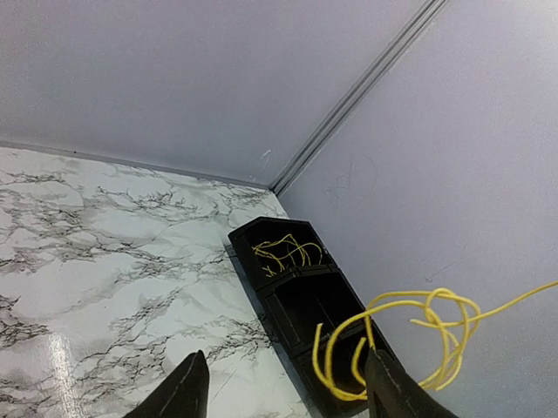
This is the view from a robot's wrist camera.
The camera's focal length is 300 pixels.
Measured from the camera, the black plastic bin at [262, 230] is 21 inches away.
Relative to the gripper, the black plastic bin at [262, 230] is on the left.
